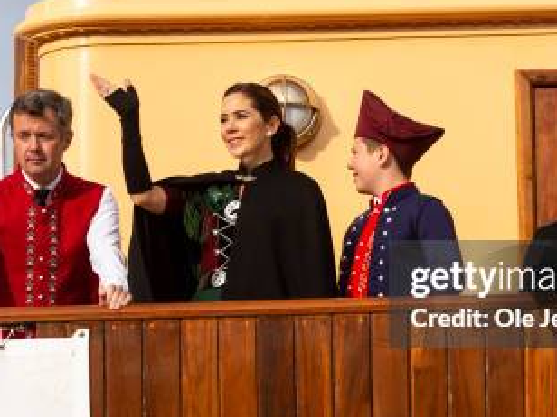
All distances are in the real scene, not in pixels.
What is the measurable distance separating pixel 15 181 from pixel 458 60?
3.94m

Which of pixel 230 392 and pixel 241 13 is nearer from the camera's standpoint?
pixel 230 392

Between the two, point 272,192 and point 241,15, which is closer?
point 272,192

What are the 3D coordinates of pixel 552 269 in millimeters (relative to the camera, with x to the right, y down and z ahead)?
(1045, 234, 18531)

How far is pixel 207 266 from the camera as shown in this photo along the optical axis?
19722 mm

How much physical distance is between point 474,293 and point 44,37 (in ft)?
17.1

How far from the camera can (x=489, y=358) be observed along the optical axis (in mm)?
18238

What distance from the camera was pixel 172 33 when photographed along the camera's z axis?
75.7 feet

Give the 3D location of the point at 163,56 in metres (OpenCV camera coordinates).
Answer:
(-0.55, -0.72, 23.09)

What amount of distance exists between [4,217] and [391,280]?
5.59 feet

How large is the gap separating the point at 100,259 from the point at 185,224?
0.85m

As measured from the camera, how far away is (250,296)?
1905cm

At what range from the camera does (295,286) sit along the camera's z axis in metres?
19.1

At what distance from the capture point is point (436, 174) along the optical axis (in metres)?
22.9

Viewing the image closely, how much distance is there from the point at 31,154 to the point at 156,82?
394cm

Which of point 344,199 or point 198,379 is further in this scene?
point 344,199

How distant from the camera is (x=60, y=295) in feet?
63.9

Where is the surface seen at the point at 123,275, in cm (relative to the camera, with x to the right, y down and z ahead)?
(-60, 26, 1875)

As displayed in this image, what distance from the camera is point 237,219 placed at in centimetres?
1936

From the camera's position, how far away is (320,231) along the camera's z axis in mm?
19126

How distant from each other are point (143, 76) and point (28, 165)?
3852 millimetres
